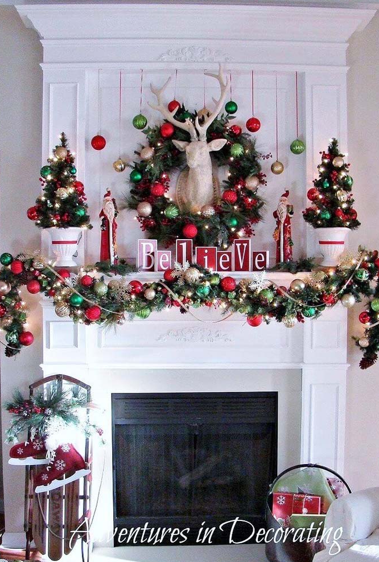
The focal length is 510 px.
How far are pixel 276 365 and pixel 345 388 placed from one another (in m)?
0.41

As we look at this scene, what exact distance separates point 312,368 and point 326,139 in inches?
49.7

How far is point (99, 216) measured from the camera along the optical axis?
273 cm

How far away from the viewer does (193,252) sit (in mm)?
2753

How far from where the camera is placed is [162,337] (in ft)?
9.20

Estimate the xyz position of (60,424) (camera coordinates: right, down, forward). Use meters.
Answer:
(-0.65, 0.72, 2.57)

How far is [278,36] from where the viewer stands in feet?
9.05

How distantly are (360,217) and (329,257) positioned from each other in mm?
401

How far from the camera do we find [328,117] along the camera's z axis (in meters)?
2.80

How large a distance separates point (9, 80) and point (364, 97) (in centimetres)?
201

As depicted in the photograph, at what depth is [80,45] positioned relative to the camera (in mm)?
2755

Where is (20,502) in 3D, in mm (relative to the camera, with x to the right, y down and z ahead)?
(-946, 1241, 2865)

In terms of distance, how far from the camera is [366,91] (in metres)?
2.89

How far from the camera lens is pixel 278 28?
2.73m

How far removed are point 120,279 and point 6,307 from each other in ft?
1.96

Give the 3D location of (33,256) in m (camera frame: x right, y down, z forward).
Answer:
(-0.79, -0.12, 2.58)

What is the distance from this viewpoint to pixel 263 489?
2934 mm

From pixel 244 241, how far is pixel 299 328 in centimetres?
58
